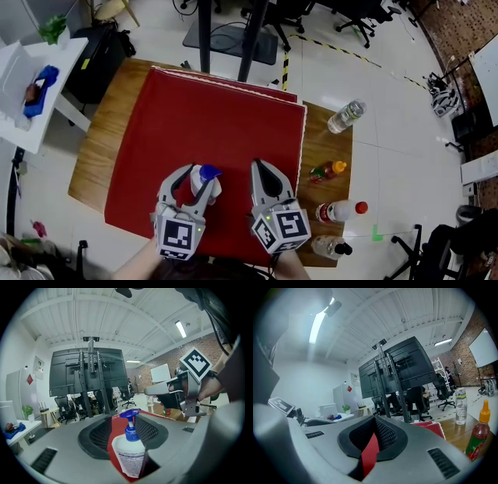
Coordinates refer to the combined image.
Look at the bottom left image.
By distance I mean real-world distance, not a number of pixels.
d(the point at column 167, row 343, the point at column 156, row 400):
4.0m
distance from the point at column 153, row 414 to the point at column 86, row 344:
3.4m
closer: the point at column 156, row 400 or the point at column 134, row 376:
the point at column 156, row 400
